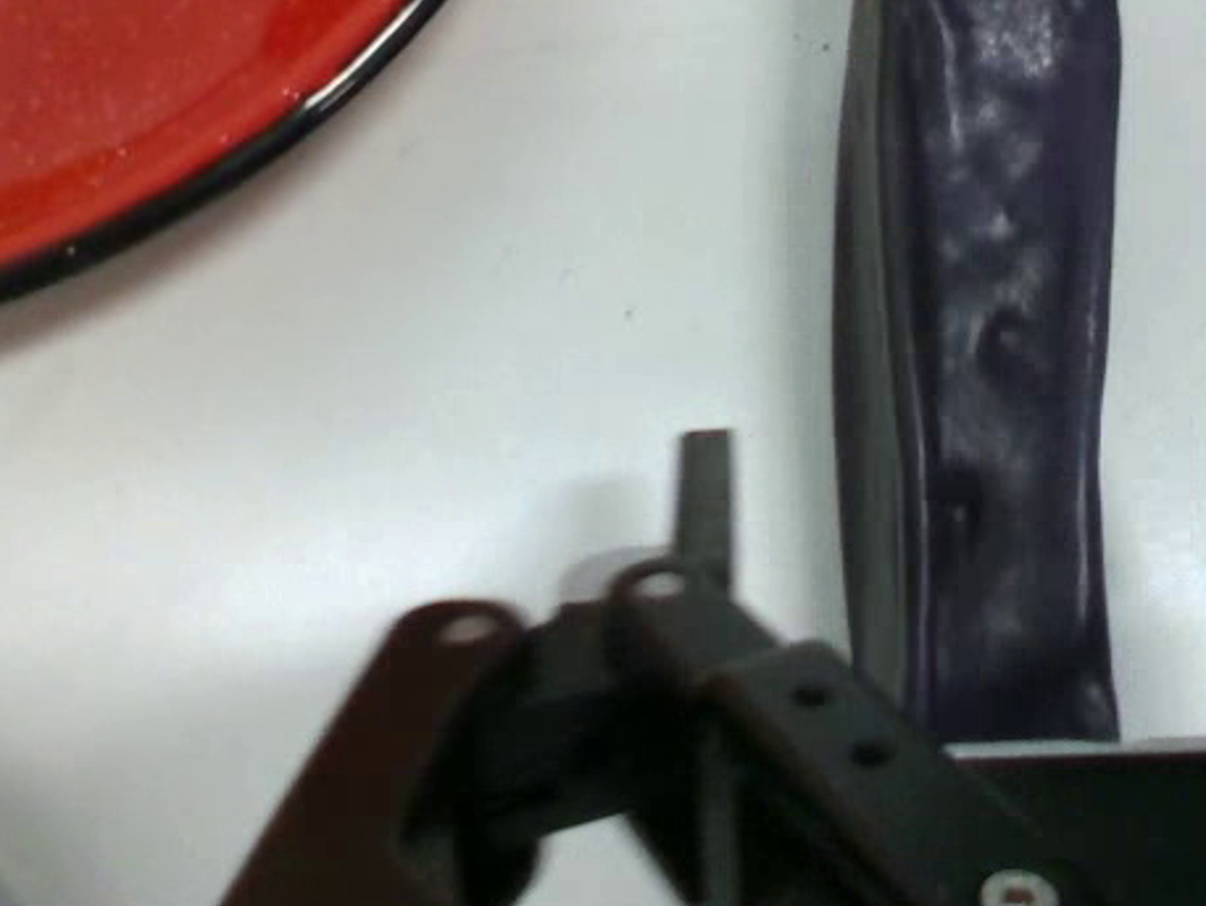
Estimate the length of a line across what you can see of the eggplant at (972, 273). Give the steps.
Actual span ≈ 4.1 cm
Endpoints: (836, 273), (1109, 273)
Span in pixels = 1109 - 836 = 273 px
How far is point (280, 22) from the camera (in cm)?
25.1
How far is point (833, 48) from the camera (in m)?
0.261
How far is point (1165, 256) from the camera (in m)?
0.250
